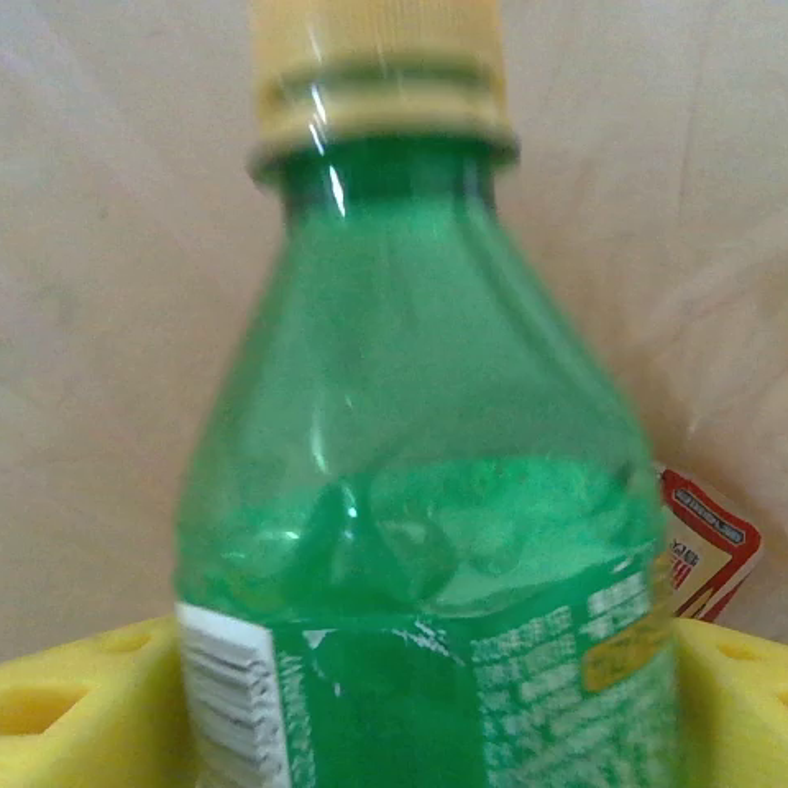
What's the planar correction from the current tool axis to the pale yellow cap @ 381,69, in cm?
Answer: 0.6 cm to the left, 7.5 cm up
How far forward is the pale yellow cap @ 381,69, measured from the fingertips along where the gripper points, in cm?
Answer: approximately 0.9 cm
